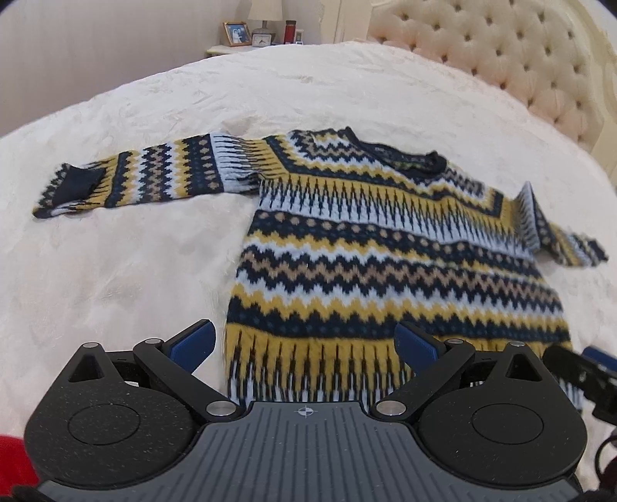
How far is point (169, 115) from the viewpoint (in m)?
0.41

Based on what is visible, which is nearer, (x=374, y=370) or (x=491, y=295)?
(x=374, y=370)

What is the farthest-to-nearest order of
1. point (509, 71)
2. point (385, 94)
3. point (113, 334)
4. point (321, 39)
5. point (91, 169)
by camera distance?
point (321, 39)
point (509, 71)
point (385, 94)
point (91, 169)
point (113, 334)

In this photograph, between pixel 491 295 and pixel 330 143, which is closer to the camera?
pixel 491 295

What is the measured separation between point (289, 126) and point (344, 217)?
0.22m

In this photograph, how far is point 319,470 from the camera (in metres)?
0.04

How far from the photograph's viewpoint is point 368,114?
1.725ft

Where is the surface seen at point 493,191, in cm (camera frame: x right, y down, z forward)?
(33.3, -12.4, 41.9)

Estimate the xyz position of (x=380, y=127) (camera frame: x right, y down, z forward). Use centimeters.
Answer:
(14.2, -24.8, 48.1)

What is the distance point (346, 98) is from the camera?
57.1 cm

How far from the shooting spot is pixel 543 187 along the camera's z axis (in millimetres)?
499

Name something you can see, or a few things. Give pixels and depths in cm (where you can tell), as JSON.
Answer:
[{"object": "tufted cream headboard", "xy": [513, 58]}, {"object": "red cylindrical container", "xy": [289, 29], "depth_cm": 121.3}, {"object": "cream textured bedspread", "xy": [127, 263], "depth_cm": 23.2}, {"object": "white-shaded lamp", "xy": [264, 7]}]

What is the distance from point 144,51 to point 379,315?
149.3 cm

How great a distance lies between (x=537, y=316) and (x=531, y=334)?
28mm

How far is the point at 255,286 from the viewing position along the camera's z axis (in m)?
0.23

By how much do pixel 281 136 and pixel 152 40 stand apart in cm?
121.7

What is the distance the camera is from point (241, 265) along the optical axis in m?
0.23

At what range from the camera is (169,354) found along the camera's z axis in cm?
9.4
